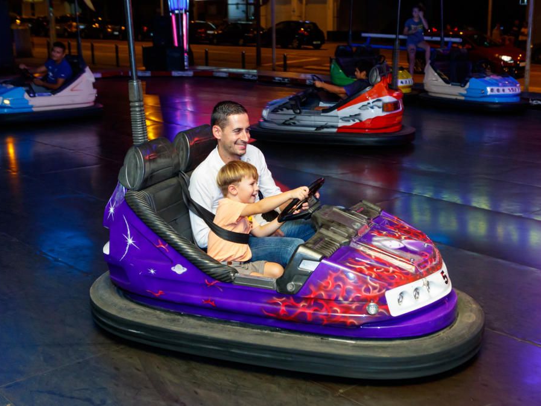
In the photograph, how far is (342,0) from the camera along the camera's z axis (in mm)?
31929

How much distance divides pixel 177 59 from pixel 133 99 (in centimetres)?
1394

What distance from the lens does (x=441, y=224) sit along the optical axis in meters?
5.32

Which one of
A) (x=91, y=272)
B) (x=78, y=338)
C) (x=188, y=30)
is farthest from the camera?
(x=188, y=30)

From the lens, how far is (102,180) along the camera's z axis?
22.3 ft

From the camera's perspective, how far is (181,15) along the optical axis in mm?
17855

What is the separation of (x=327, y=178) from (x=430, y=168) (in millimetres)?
1174

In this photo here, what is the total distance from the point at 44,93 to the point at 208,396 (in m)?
7.99

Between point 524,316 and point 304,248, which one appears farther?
point 524,316

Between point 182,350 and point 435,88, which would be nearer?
point 182,350

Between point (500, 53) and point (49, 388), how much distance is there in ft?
48.6

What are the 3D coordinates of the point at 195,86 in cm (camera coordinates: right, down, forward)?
(-156, -244, 1485)

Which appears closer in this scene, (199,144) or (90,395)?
(90,395)

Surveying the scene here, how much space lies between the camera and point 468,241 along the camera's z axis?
4.91 metres

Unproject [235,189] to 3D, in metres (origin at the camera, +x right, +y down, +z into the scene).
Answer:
(-0.16, -0.06, 3.30)

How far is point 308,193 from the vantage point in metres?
3.20

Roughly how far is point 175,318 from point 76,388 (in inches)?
21.6

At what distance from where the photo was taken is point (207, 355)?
319 centimetres

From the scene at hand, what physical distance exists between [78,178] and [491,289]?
4.29 metres

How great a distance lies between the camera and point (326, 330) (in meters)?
3.09

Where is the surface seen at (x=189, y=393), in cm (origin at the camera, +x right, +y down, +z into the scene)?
(-34, 81, 300)

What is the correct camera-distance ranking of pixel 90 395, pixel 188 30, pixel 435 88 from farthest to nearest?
pixel 188 30 > pixel 435 88 > pixel 90 395

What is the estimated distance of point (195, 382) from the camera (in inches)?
122
